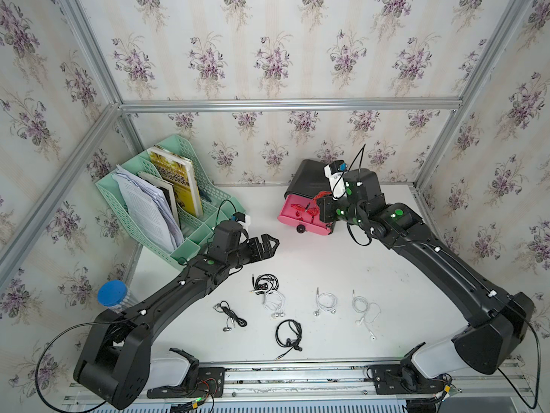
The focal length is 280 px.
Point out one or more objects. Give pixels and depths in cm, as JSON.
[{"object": "white earphones", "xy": [274, 301], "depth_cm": 89.7}, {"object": "blue lidded shiny can", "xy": [110, 291], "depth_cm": 71.6}, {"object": "yellow book", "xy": [178, 170], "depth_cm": 93.3}, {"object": "dark thin book", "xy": [166, 187], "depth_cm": 93.0}, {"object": "aluminium mounting rail", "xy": [273, 379], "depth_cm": 76.6}, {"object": "white paper stack", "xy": [146, 202], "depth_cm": 84.8}]
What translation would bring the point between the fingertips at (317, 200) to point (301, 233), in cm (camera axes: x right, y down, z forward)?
-2.9, 10.4, 15.1
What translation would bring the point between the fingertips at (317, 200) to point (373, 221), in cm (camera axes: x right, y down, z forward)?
7.8, 5.2, -22.9
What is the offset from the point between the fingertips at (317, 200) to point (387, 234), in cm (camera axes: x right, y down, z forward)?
10.0, 7.4, -24.3
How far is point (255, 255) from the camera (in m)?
0.747
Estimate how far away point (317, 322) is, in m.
0.858
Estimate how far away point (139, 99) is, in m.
0.954
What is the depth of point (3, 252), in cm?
56.3
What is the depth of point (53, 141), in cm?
71.0
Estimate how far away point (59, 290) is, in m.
0.729
